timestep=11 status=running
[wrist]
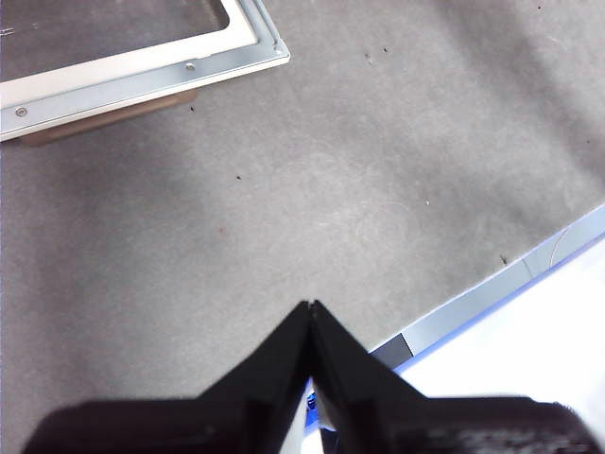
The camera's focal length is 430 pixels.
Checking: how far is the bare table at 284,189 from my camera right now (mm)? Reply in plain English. 384 millimeters or so.
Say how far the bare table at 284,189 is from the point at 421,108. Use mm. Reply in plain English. It's about 181 millimeters.
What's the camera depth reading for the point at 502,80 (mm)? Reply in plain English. The camera is 497 millimeters from the point at 502,80.
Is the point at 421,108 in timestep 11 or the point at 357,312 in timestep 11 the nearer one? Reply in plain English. The point at 357,312 in timestep 11 is closer to the camera.
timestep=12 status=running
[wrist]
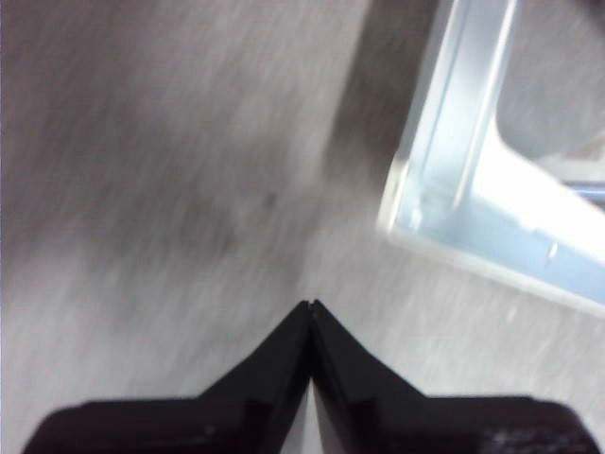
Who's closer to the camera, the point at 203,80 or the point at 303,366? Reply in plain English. I'd say the point at 303,366.
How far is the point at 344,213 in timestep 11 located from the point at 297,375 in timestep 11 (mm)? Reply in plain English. My estimate is 304 millimeters.
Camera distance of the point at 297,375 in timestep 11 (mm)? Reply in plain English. Roughly 97 millimeters from the viewpoint.
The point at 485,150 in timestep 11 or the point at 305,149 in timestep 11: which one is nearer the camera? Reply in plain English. The point at 305,149 in timestep 11, by the look of it.
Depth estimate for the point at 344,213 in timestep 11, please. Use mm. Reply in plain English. It's roughly 396 millimeters from the lens.
